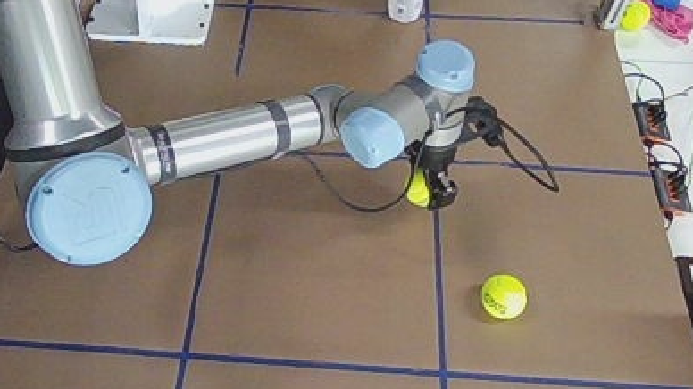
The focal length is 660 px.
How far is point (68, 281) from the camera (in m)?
1.096
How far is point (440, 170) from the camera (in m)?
1.007
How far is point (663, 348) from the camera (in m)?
1.031
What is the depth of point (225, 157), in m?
0.861
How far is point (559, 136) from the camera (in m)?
1.273
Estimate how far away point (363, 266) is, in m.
1.114
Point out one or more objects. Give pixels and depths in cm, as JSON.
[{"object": "yellow tennis ball", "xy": [504, 295], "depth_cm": 101.8}, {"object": "yellow ball on desk", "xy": [636, 16], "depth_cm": 155.0}]
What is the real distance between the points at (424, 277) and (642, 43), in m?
0.902
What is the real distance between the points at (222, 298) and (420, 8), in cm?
75.8
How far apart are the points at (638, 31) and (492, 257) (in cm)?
81.5
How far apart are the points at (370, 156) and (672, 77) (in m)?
1.025
